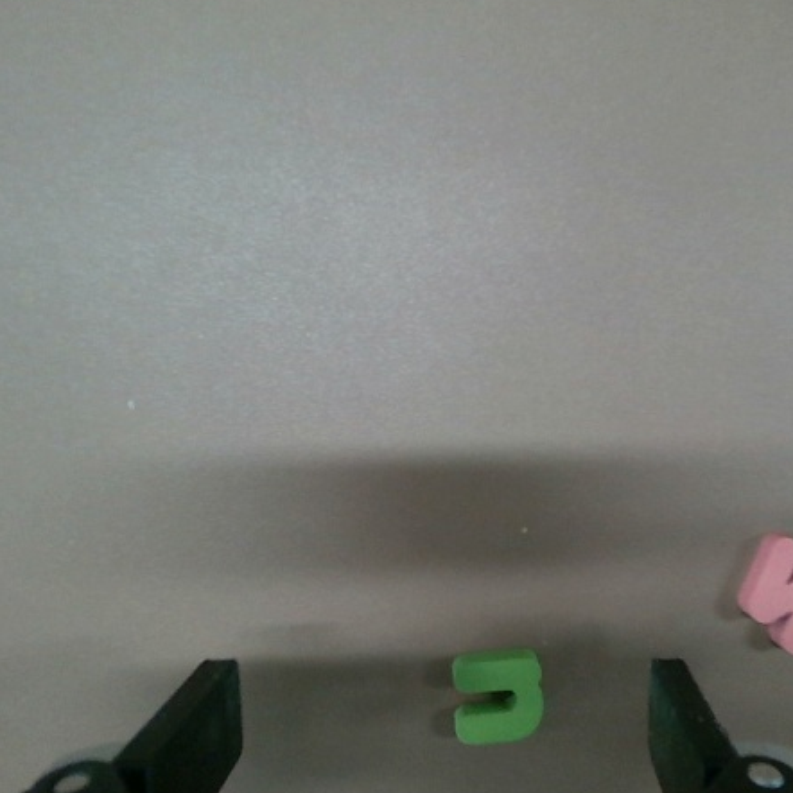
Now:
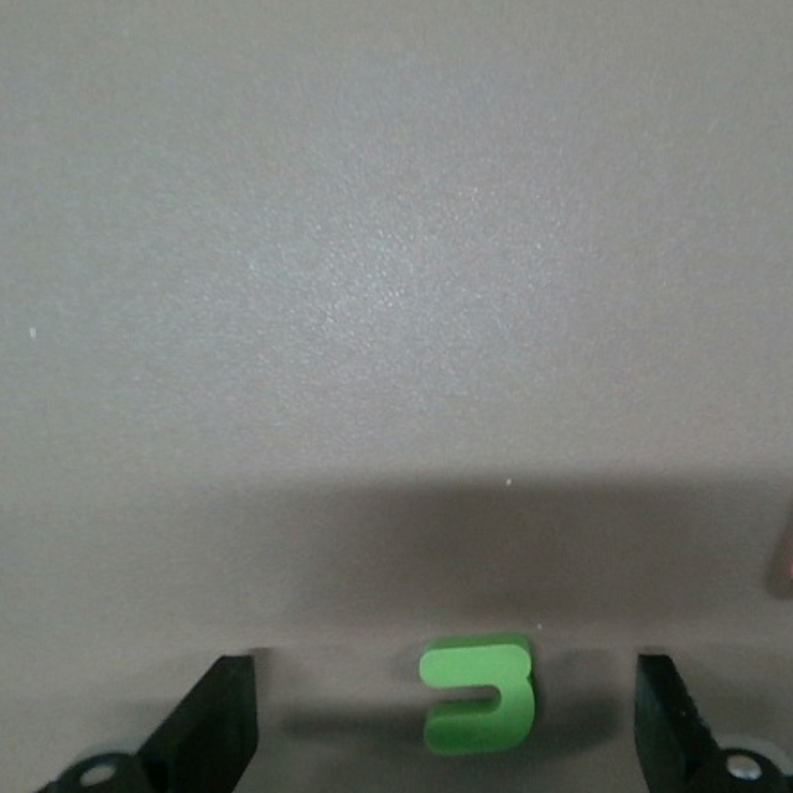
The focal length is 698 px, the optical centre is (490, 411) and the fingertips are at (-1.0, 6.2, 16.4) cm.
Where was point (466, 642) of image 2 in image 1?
[489, 656]
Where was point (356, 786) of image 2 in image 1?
[367, 768]
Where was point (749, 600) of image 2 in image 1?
[704, 619]
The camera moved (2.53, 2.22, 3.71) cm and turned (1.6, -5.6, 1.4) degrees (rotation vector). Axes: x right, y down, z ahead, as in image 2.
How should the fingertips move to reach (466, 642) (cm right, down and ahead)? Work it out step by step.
Same point in image 1: (489, 656)
Lens distortion: small
Corrected for the turn = (489, 656) rotated by (-1.6, 5.6, -1.4) degrees = (564, 679)
Parallax in x = 564 - 466 = 98 px
Pixels from centre = 564 - 490 = 74 px
Depth = (focal length * move right - pixels from centre * move ahead) / parallax = (698 * 2.53 - 74 * 3.71) / 98 = (1765.94 - 274.54) / 98 = 1491.4 / 98 = 15.2 cm
Right of the camera = (x - centre x) * depth / focal length = (466 - 490) * 15.2 / 698 = -0.5 cm
Down from the camera = (y - centre y) * depth / focal length = (642 - 411) * 15.2 / 698 = 5.0 cm
From the fingertips = (right, down, depth) - fingertips = (-0.5, 5.0, 15.2) - (-1.0, 6.2, 16.4) = (0.5, -1.2, -1.2) cm
Between the fingers? maybe
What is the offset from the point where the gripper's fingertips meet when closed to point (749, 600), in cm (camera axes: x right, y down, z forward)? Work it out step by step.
Same point in image 1: (704, 619)
Lens distortion: small
Corrected for the turn = (704, 619) rotated by (-1.6, 5.6, -1.4) degrees = (789, 642)
Parallax in y = 642 - 600 = 42 px
Pixels from centre = 642 - 411 = 231 px
Depth = (focal length * move down - pixels from centre * move ahead) / parallax = (698 * 2.22 - 231 * 3.71) / 42 = (1549.56 - 857.01) / 42 = 692.55 / 42 = 16.5 cm
Right of the camera = (x - centre x) * depth / focal length = (749 - 490) * 16.5 / 698 = 6.1 cm
Down from the camera = (y - centre y) * depth / focal length = (600 - 411) * 16.5 / 698 = 4.5 cm
From the fingertips = (right, down, depth) - fingertips = (6.1, 4.5, 16.5) - (-1.0, 6.2, 16.4) = (7.1, -1.7, 0.1) cm
Between the fingers? no
